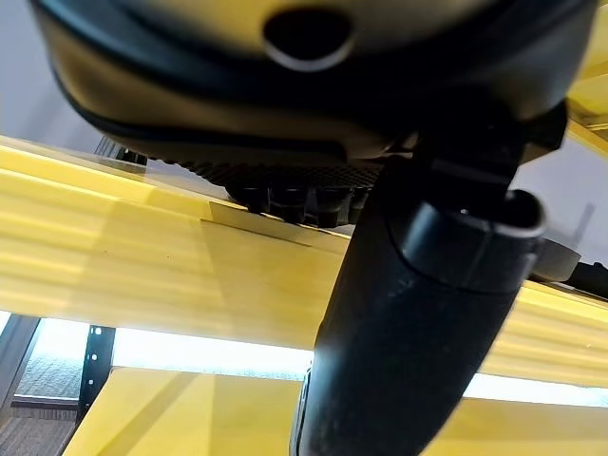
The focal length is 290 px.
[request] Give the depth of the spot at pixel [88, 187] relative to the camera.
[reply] 3.9 inches.
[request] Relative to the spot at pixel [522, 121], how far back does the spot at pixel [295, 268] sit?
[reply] 2.0 inches.
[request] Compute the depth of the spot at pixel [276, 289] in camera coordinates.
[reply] 4.3 inches.
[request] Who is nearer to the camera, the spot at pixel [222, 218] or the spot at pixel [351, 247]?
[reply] The spot at pixel [351, 247].
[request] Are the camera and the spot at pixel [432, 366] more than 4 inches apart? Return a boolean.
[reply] False
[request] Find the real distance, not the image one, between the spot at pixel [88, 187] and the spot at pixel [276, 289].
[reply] 2.9 inches.
